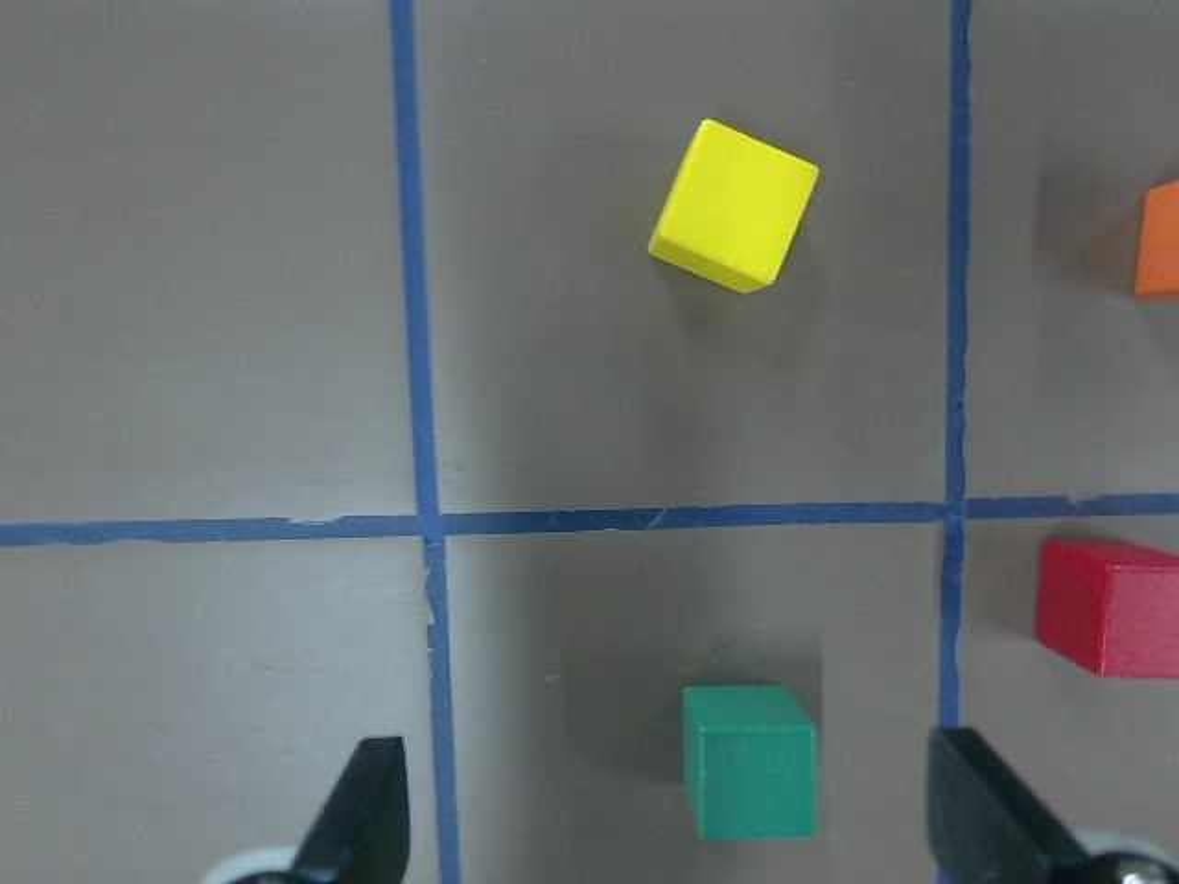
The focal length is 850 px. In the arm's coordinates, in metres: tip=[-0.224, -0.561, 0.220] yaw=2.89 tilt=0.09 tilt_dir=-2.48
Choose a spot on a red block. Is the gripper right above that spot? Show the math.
Red block: at (1108, 606)
Where the gripper would land: (599, 550)
Gap right in the picture ≈ 0.207 m
Gap up in the picture ≈ -0.023 m
Picture right, in the arm's axes = (cos(yaw), sin(yaw)) = (cos(2.89), sin(2.89)) = (-0.969, 0.249)
Picture up, in the arm's axes = (-sin(yaw), cos(yaw)) = (-0.249, -0.969)
Move = gap right · picture right + gap up · picture up = 0.207 · (-0.969, 0.249) + (-0.023) · (-0.249, -0.969) = (-0.195, 0.074) m
Goal = tip + move = (-0.224, -0.561) + (-0.195, 0.074) = (-0.419, -0.487) m
Length of the move = √((-0.195)² + 0.074²) = 0.209 m
Lined up (within 0.02 m)? 0.209 ≥ 0.02, so no
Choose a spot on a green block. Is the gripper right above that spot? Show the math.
Green block: at (750, 741)
Where the gripper would land: (599, 550)
Gap right in the picture ≈ 0.058 m
Gap up in the picture ≈ -0.073 m
Picture right, in the arm's axes = (cos(yaw), sin(yaw)) = (cos(2.89), sin(2.89)) = (-0.969, 0.249)
Picture up, in the arm's axes = (-sin(yaw), cos(yaw)) = (-0.249, -0.969)
Move = gap right · picture right + gap up · picture up = 0.058 · (-0.969, 0.249) + (-0.073) · (-0.249, -0.969) = (-0.038, 0.085) m
Goal = tip + move = (-0.224, -0.561) + (-0.038, 0.085) = (-0.262, -0.476) m
Length of the move = √((-0.038)² + 0.085²) = 0.093 m
Lined up (within 0.02 m)? 0.093 ≥ 0.02, so no
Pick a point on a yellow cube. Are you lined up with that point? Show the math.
Yellow cube: at (730, 216)
Where the gripper would land: (599, 550)
Gap right in the picture ≈ 0.051 m
Gap up in the picture ≈ 0.137 m
Picture right, in the arm's axes = (cos(yaw), sin(yaw)) = (cos(2.89), sin(2.89)) = (-0.969, 0.249)
Picture up, in the arm's axes = (-sin(yaw), cos(yaw)) = (-0.249, -0.969)
Move = gap right · picture right + gap up · picture up = 0.051 · (-0.969, 0.249) + 0.137 · (-0.249, -0.969) = (-0.084, -0.120) m
Goal = tip + move = (-0.224, -0.561) + (-0.084, -0.120) = (-0.308, -0.681) m
Length of the move = √((-0.084)² + (-0.120)²) = 0.146 m
Lined up (within 0.02 m)? 0.146 ≥ 0.02, so no
